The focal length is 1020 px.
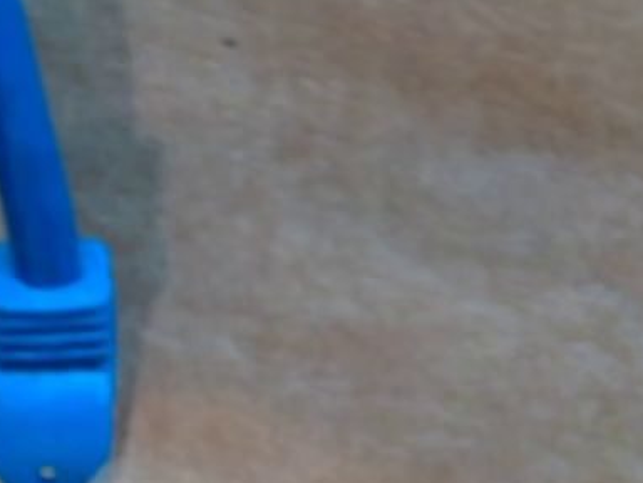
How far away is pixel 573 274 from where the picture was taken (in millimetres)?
108

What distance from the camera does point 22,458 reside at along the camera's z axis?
0.330 ft

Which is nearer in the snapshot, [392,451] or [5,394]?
[5,394]

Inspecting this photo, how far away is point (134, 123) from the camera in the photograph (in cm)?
10.6

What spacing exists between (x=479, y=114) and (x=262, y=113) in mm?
22

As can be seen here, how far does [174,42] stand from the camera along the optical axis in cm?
10.1

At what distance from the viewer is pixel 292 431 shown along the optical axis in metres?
0.12

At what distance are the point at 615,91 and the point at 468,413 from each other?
0.04 m

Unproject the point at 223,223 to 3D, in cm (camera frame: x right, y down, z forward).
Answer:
(-1.1, -0.2, 11.0)

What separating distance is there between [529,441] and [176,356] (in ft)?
0.14

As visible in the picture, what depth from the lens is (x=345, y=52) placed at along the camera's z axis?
10.0 centimetres

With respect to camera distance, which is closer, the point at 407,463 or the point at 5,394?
the point at 5,394

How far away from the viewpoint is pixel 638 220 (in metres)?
0.10

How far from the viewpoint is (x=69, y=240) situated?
0.09m

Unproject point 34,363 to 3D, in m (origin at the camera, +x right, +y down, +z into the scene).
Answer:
(-0.027, 0.012, 0.099)

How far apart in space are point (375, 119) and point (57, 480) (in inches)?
1.89

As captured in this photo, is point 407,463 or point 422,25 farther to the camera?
point 407,463
